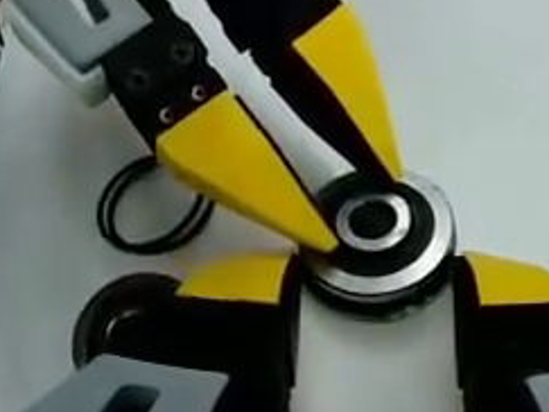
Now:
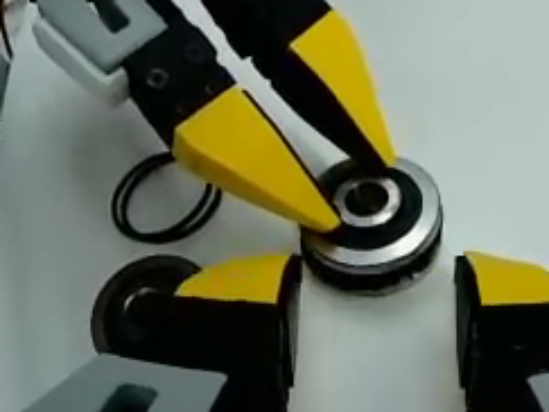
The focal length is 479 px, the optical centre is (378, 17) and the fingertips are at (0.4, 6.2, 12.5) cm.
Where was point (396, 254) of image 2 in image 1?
[403, 282]
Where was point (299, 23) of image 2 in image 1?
[304, 19]
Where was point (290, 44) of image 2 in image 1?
[293, 42]
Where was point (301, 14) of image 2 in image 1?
[307, 8]
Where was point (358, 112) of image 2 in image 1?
[364, 120]
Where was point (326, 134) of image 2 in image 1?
[329, 141]
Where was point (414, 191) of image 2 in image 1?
[426, 211]
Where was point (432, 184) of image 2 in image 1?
[446, 204]
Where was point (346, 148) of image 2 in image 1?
[351, 158]
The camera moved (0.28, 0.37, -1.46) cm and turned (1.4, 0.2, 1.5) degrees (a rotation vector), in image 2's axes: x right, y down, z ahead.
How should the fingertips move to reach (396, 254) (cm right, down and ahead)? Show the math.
Same point in image 1: (403, 282)
Lens distortion: too large to triangulate
Estimated depth ≈ 11.6 cm
Right of the camera ≈ 0.5 cm
Down from the camera ≈ 6.3 cm
Offset = (right, down, depth) − fingertips = (0.5, 6.3, 11.6) − (0.4, 6.2, 12.5) = (0.1, 0.1, -0.9) cm
Would the fingertips close on that exact spot? yes
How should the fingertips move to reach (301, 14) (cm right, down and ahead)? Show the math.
Same point in image 1: (307, 8)
Lens distortion: small
Corrected for the turn = (307, 8) rotated by (-1.4, -0.2, -1.5) degrees = (305, 22)
Shift in y = 22 − 14 = 8 px, too small to triangulate
Estimated depth ≈ 13.8 cm
Right of the camera = (x − centre x) × depth / focal length = (301 − 378) × 13.8 / 479 = -2.2 cm
Down from the camera = (y − centre y) × depth / focal length = (14 − 17) × 13.8 / 479 = -0.1 cm
Offset = (right, down, depth) − fingertips = (-2.2, -0.1, 13.8) − (0.4, 6.2, 12.5) = (-2.6, -6.3, 1.3) cm
Would the fingertips close on that exact spot? no
